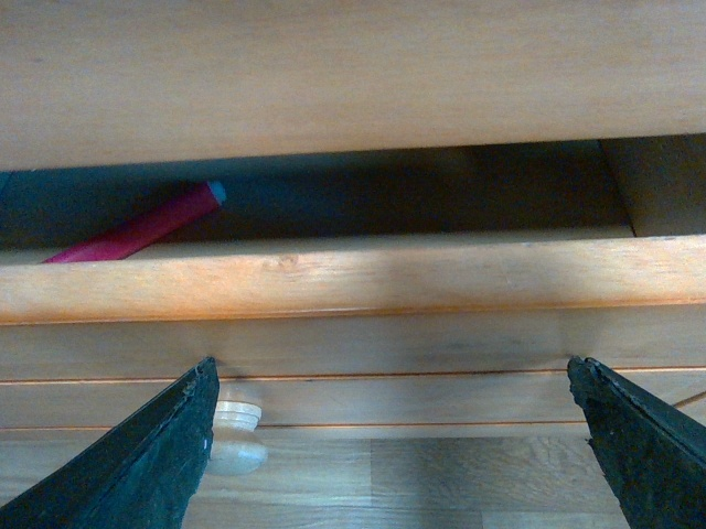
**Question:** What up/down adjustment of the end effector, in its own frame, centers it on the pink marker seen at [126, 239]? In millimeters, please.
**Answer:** down: 23 millimeters

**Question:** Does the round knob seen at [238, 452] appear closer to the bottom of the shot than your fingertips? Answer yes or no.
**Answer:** yes

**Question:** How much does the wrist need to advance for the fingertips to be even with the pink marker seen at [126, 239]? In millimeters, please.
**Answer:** about 112 millimeters

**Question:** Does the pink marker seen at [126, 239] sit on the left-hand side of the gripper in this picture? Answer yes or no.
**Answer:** yes

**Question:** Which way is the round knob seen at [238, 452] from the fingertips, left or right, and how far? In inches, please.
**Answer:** left: 1.5 inches

